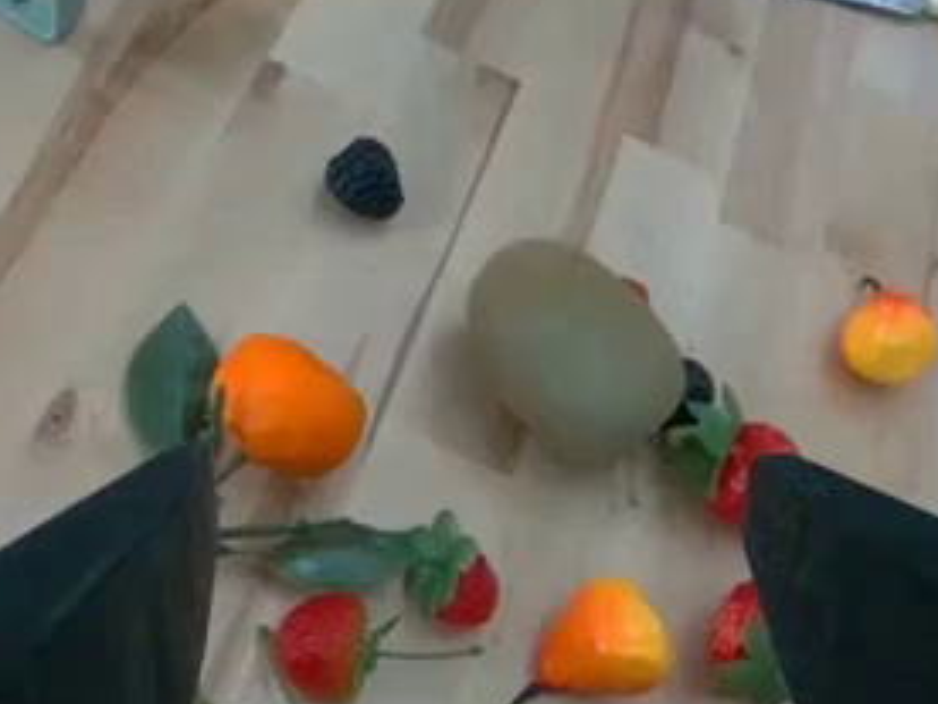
In the real world, how wide is the round orange at (297, 413)? Use a full sentence.
The round orange at (297, 413) is approximately 1.6 inches in width.
Can you see whether the bumpy black berry at (365, 171) or the round orange at (297, 413) is farther from the camera? Use a full sentence.
For the bumpy black berry at (365, 171) versus the round orange at (297, 413), the deeper object is the bumpy black berry.
